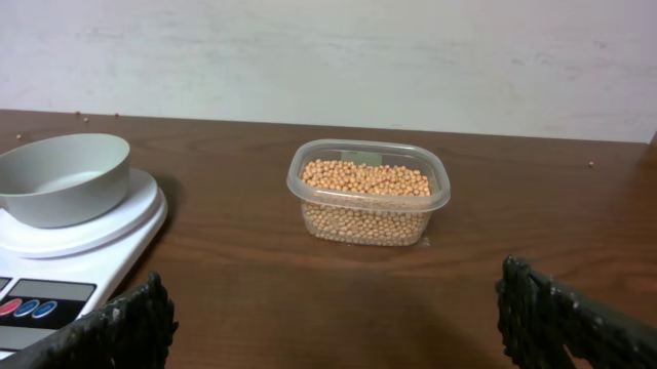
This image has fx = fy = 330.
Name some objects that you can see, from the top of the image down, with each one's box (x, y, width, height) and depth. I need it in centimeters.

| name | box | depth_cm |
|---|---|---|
| gray bowl | [0, 133, 130, 95] | 35.2 |
| clear plastic container | [287, 139, 164, 107] | 31.8 |
| white kitchen scale | [0, 169, 167, 190] | 27.1 |

